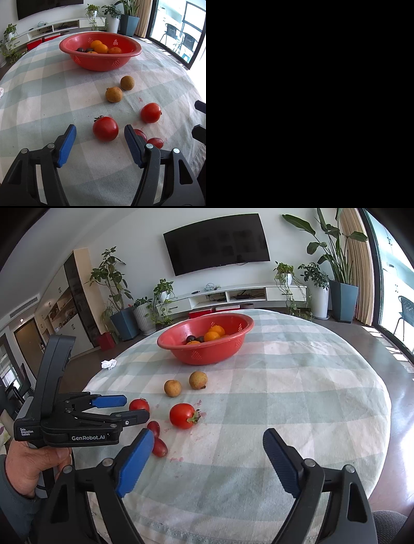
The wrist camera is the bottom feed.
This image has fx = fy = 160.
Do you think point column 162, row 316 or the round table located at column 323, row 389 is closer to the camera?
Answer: the round table located at column 323, row 389
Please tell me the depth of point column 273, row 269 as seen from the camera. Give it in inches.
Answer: around 61.9in
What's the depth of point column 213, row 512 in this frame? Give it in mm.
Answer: around 106mm
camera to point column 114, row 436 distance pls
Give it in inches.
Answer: around 5.1in
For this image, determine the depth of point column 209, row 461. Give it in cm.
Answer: around 15.2cm
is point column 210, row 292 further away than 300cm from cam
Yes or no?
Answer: no
